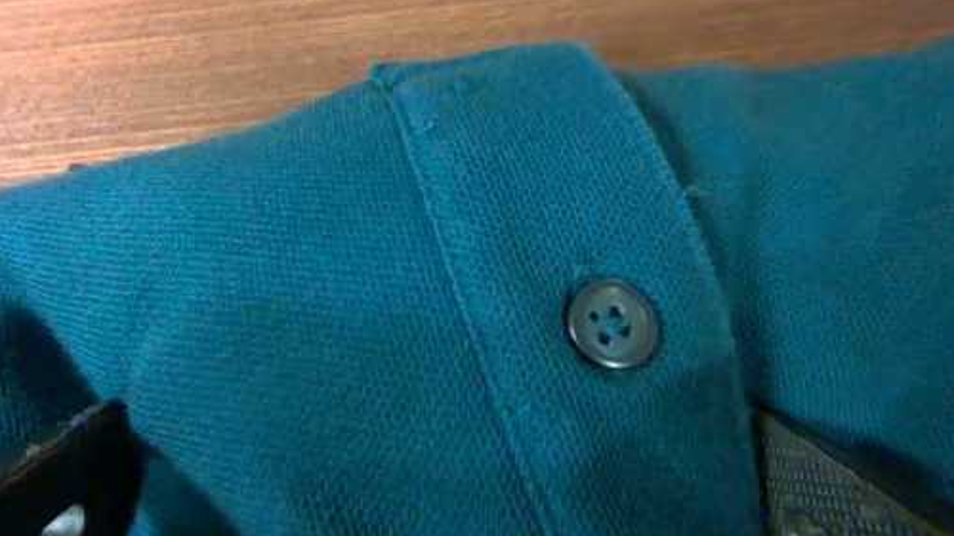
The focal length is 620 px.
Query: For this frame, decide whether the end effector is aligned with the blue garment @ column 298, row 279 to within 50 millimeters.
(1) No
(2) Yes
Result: 2
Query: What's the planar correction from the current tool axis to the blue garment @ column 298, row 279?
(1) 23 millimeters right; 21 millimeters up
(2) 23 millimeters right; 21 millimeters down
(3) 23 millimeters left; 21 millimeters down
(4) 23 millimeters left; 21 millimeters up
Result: 4
